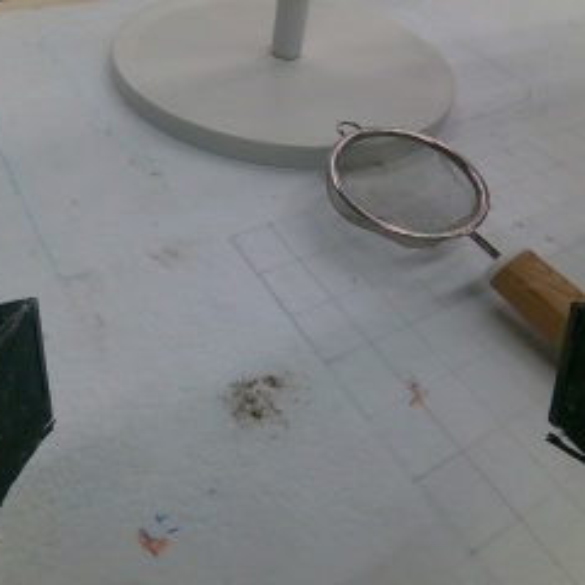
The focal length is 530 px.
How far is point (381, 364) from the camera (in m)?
0.19
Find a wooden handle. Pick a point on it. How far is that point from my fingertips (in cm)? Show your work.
Where the fingertips would meet: pixel (291, 327), depth ≈ 11.4 cm
Wooden handle: pixel (537, 291), depth ≈ 19.0 cm
Ahead = object depth - fingertip depth = 19.0 - 11.4 = 7.6 cm
Right of the fingertips ≈ 9.5 cm
Down from the fingertips ≈ -0.8 cm
Straight-line distance = √(ahead² + right² + down²) = √(7.6² + 9.5² + (-0.8)²) = 12.2 cm
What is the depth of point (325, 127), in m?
0.27
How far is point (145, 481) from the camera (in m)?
0.15
